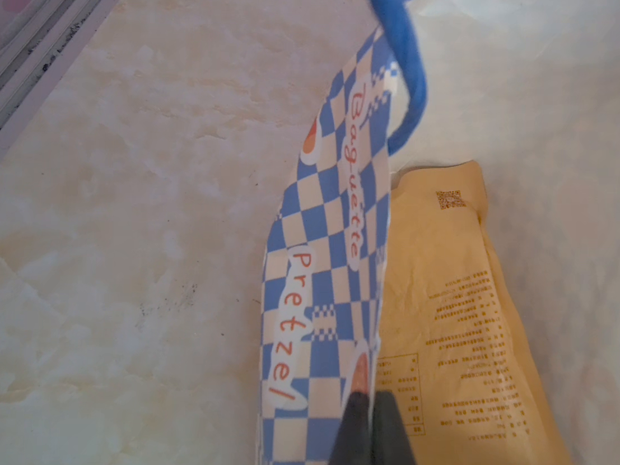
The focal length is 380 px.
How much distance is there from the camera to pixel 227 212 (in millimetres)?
360

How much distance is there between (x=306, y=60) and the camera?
435mm

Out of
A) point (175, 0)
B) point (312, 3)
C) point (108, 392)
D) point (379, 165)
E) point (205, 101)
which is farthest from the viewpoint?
point (312, 3)

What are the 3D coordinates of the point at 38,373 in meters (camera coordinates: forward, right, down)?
(0.299, -0.181, 0.088)

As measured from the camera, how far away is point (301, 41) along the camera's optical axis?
1.454 feet

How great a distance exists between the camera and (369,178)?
0.100 meters

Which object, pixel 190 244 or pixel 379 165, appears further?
pixel 190 244

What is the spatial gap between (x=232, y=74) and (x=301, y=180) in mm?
291

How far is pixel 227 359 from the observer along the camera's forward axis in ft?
1.066

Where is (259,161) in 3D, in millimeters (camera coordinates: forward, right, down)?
(383, -48, -67)

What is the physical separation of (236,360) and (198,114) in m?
0.219

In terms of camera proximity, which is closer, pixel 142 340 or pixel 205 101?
pixel 142 340

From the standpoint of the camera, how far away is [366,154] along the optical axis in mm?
102

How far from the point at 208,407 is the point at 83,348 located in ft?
0.320

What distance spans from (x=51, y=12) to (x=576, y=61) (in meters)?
0.492

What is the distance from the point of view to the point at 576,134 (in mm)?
216

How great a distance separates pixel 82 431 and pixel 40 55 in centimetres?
31.5

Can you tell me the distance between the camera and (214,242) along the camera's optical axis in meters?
0.350

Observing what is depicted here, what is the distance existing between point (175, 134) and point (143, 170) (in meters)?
0.043

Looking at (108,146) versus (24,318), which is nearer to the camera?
(24,318)

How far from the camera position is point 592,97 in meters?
0.193

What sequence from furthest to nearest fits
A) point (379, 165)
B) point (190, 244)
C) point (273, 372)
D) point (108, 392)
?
point (190, 244) → point (108, 392) → point (273, 372) → point (379, 165)

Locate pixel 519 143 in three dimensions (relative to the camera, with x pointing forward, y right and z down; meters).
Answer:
(0.246, 0.150, -0.060)
